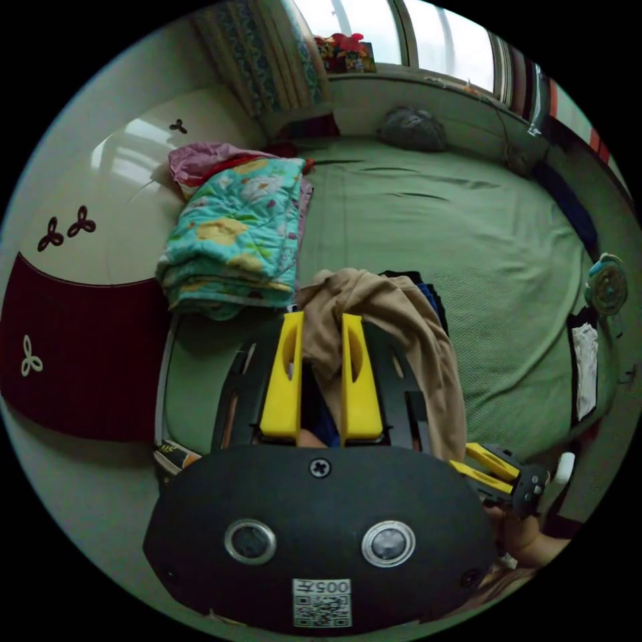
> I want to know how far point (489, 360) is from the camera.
39.3cm
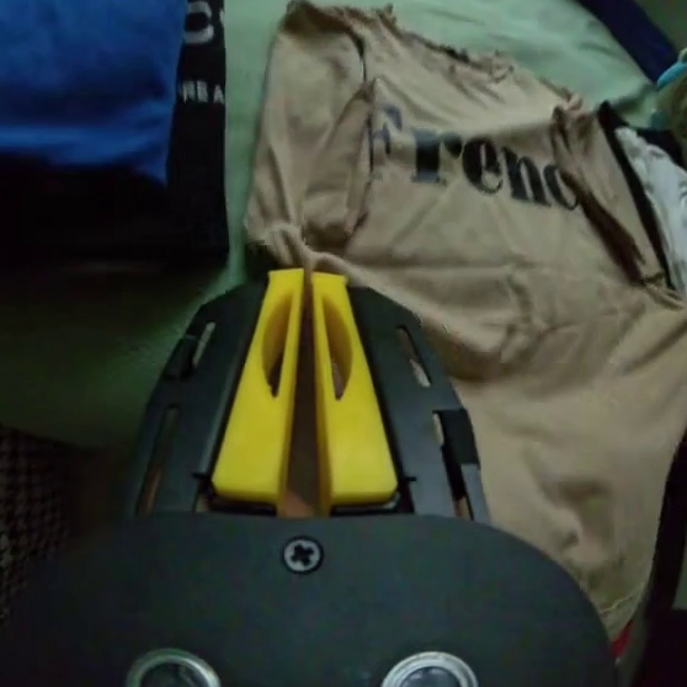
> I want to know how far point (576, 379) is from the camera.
33.2cm
